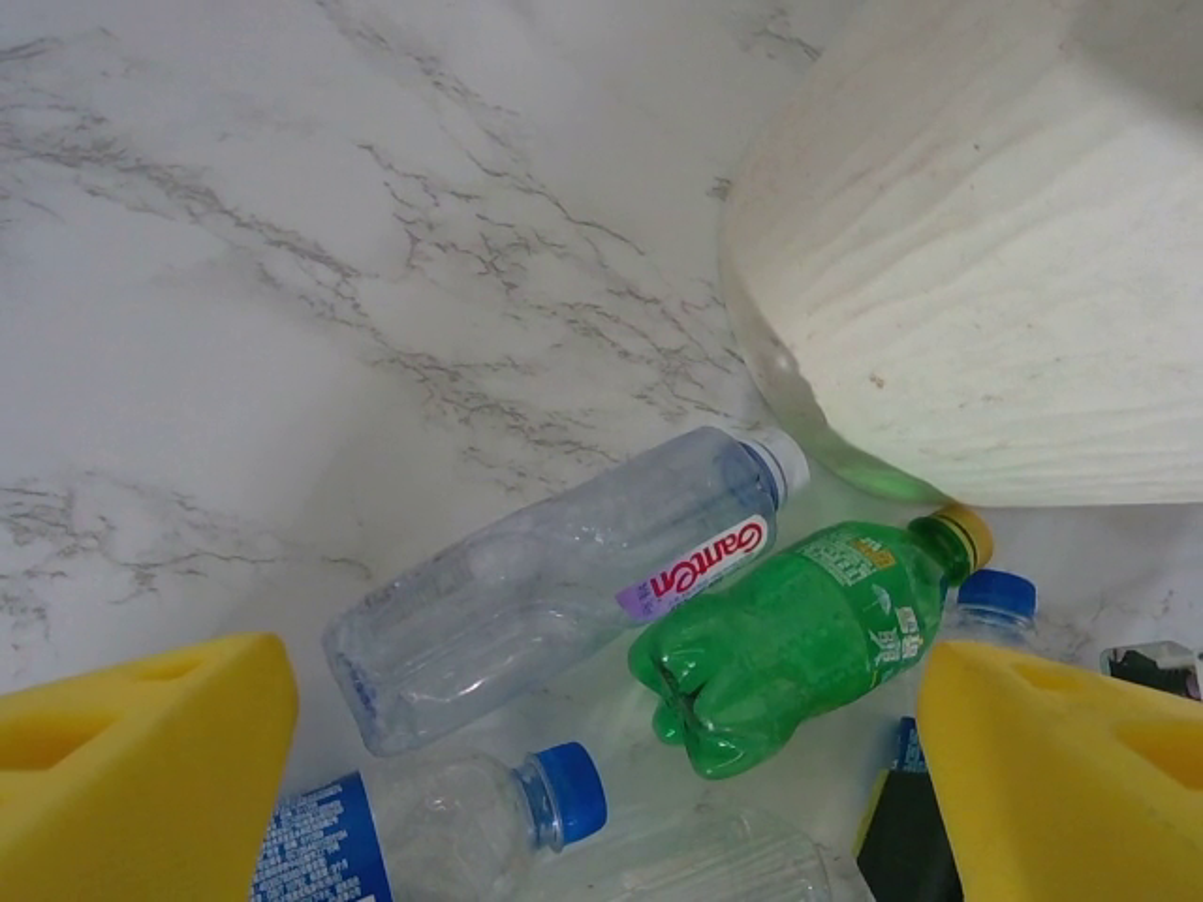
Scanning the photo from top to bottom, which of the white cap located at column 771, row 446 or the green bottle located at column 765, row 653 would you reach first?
The white cap

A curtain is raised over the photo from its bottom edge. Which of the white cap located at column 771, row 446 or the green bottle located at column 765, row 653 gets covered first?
The green bottle

